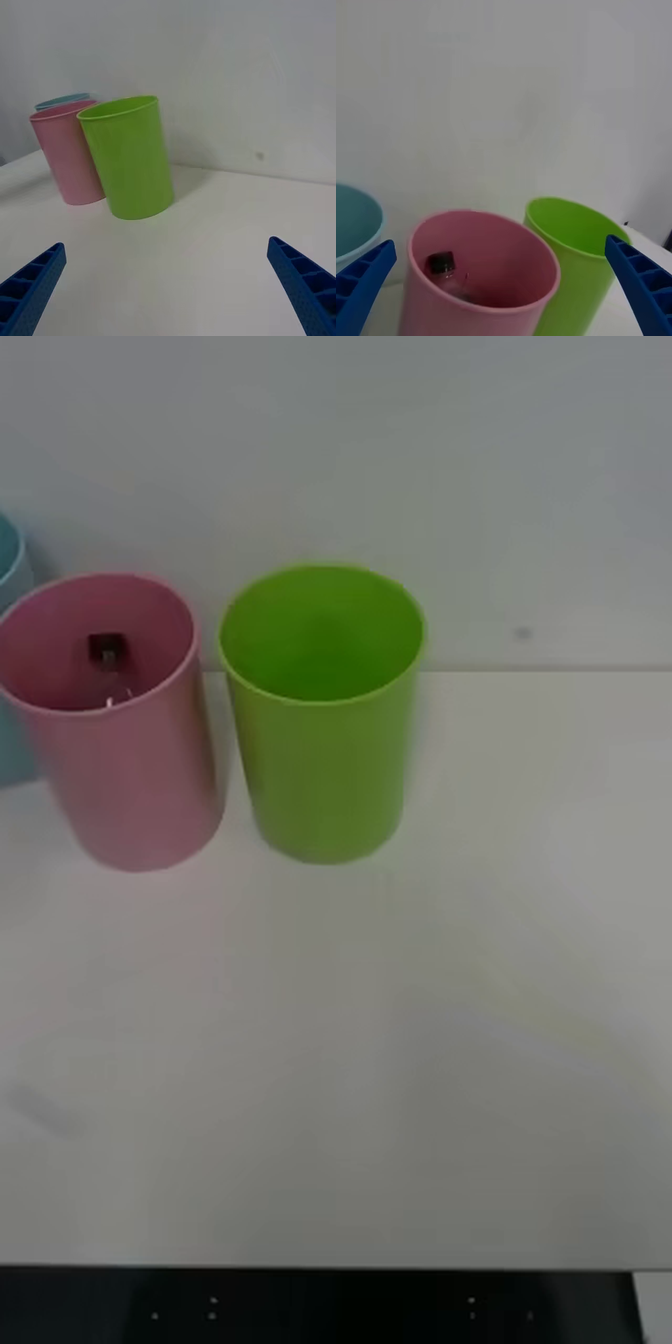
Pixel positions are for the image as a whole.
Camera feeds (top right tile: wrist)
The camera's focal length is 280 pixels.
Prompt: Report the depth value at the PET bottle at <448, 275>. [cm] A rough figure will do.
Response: 36 cm

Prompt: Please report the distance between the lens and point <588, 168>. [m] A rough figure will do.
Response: 0.72 m

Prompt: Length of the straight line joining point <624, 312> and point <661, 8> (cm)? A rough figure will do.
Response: 68 cm

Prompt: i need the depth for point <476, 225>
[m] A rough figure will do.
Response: 0.37 m

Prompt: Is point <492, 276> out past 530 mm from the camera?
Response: No

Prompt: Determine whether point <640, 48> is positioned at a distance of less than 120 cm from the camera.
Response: Yes

